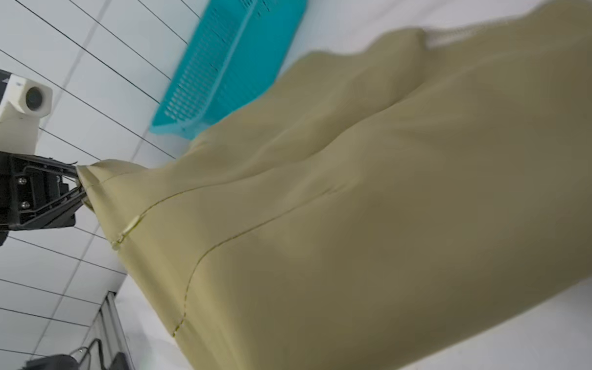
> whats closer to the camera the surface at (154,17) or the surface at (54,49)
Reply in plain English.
It looks like the surface at (54,49) is nearer.
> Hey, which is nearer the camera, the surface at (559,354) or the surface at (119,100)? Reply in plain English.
The nearer one is the surface at (559,354).
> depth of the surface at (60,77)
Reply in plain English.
Looks like 59.7 centimeters.
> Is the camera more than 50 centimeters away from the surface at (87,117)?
yes
